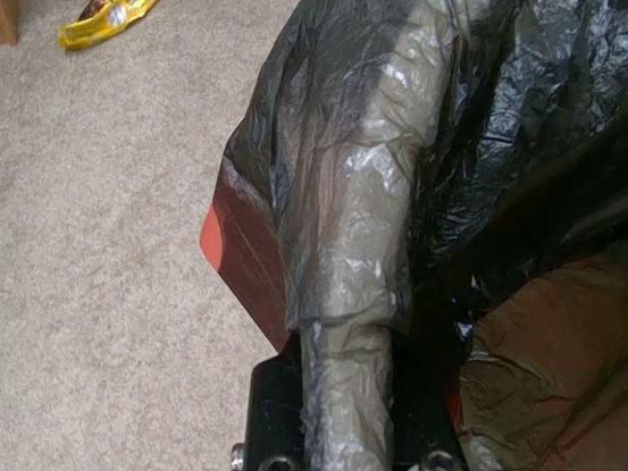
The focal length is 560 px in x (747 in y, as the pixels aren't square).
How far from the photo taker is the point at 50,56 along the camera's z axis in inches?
34.11

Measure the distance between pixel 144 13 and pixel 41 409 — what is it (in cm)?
54.7

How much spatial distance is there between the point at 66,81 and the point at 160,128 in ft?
0.616

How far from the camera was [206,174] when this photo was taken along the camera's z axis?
703 millimetres

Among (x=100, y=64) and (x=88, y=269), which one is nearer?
(x=88, y=269)

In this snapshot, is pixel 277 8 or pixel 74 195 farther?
pixel 277 8

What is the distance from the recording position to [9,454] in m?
0.510

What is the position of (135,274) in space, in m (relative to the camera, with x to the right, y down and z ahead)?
(-0.201, 0.033, 0.620)

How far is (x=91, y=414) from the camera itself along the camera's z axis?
528mm

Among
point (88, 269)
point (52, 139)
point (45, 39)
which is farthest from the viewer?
point (45, 39)

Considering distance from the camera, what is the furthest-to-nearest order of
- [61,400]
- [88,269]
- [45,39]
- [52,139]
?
[45,39]
[52,139]
[88,269]
[61,400]

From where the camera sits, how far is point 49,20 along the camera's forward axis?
3.020 feet

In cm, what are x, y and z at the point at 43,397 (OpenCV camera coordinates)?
(-27.2, 12.2, 54.0)

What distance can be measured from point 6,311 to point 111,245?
127 mm

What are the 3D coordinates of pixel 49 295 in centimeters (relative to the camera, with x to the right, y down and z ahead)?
(-29.7, 5.1, 61.0)

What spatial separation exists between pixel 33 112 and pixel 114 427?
17.13 inches

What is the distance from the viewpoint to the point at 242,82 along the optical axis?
2.617ft

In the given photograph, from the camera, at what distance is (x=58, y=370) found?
55.8 centimetres

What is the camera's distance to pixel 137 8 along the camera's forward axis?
0.900 meters

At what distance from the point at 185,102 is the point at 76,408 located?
368mm

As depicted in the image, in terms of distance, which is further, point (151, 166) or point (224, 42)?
point (224, 42)

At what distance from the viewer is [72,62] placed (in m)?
0.851

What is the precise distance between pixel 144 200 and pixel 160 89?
172 mm
